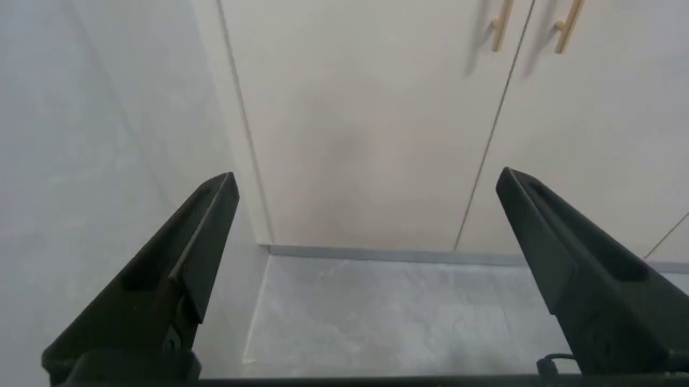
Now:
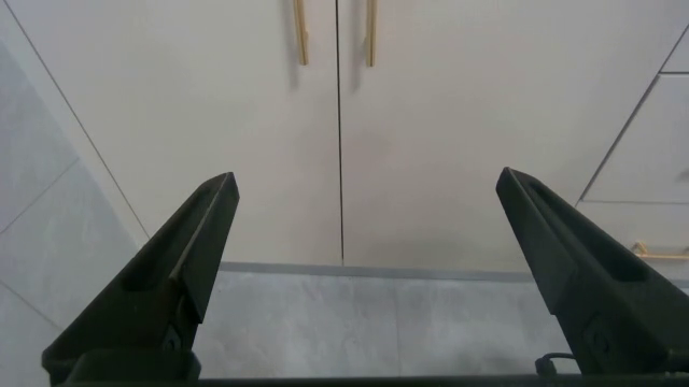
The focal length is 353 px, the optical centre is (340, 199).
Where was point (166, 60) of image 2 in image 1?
[356, 44]
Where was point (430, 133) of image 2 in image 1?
[579, 118]
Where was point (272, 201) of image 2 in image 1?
[409, 185]
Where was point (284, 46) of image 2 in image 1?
[474, 32]
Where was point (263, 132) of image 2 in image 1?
[424, 116]
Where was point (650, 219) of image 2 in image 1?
out of view
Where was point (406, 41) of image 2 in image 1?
[587, 28]
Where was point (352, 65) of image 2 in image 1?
[530, 51]
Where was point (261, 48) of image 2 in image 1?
[451, 34]
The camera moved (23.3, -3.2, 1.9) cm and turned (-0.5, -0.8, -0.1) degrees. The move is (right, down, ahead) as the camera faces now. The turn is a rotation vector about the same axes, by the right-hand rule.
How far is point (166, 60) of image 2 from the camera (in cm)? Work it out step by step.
In image 1: (356, 44)
Lens distortion: small
Corrected for the turn = (356, 44) rotated by (0.5, 0.8, 0.1) degrees = (361, 40)
Parallax in x = 361 - 166 = 195 px
Pixels from centre = 361 - 340 = 21 px
Depth = (focal length * move right - pixels from centre * move ahead) / parallax = (353 * 23.3 - 21 * 1.9) / 195 = (8224.9 - 39.9) / 195 = 8185 / 195 = 42.0 cm
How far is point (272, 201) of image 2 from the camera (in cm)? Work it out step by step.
In image 1: (409, 185)
Lens distortion: small
Corrected for the turn = (409, 185) rotated by (0.5, 0.8, 0.1) degrees = (414, 182)
Parallax in x = 414 - 272 = 142 px
Pixels from centre = 414 - 340 = 74 px
Depth = (focal length * move right - pixels from centre * move ahead) / parallax = (353 * 23.3 - 74 * 1.9) / 142 = (8224.9 - 140.6) / 142 = 8084.3 / 142 = 56.9 cm
